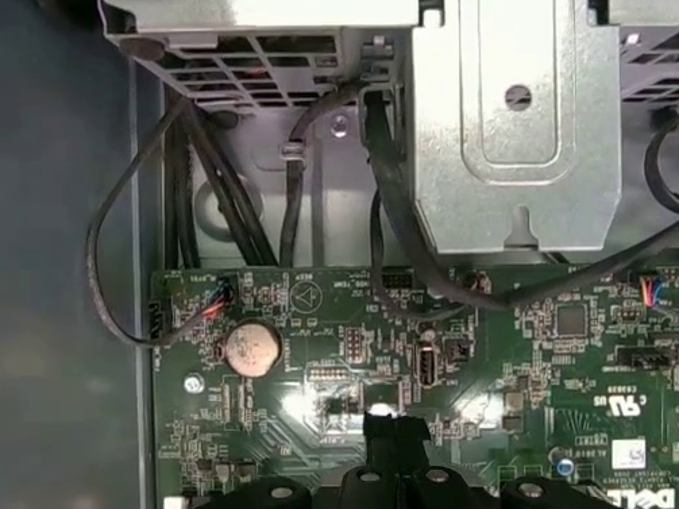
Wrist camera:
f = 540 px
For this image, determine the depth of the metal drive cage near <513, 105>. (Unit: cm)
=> about 12.2 centimeters
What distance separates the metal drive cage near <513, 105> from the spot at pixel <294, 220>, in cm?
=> about 11.8 centimeters
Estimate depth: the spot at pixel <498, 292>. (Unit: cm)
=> about 20.7 centimeters
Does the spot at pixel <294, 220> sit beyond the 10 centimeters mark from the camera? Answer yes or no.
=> yes
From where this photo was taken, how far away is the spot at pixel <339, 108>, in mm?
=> about 213 millimeters
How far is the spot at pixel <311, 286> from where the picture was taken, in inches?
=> about 8.3 inches
